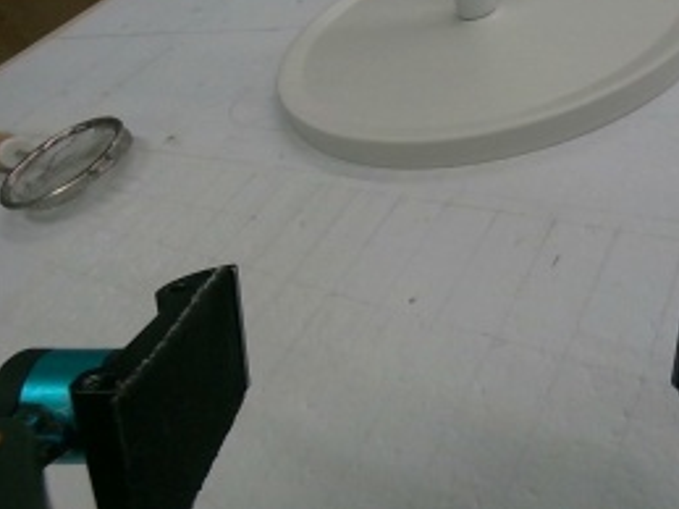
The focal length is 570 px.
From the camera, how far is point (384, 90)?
247mm

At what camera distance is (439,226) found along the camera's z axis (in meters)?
0.191

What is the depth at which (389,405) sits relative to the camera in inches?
5.88

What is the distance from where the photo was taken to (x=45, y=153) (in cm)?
34.4

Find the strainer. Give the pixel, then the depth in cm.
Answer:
(66, 161), 33.9 cm

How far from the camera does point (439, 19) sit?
0.279 meters

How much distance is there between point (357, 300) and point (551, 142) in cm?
9.1

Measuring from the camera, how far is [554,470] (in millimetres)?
121

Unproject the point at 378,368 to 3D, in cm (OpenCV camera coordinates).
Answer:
(1.1, 3.2, 15.9)

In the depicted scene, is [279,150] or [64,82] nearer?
[279,150]

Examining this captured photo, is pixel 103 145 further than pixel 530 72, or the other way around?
pixel 103 145

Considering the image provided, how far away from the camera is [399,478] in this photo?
134 mm

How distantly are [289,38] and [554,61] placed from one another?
0.620 feet

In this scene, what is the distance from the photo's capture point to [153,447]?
69 millimetres

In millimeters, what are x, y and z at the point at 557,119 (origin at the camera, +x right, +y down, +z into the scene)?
(77, -48, 195)

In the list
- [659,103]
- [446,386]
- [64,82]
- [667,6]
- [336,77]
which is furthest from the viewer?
[64,82]

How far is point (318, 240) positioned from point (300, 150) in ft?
0.214

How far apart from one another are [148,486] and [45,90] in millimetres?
452
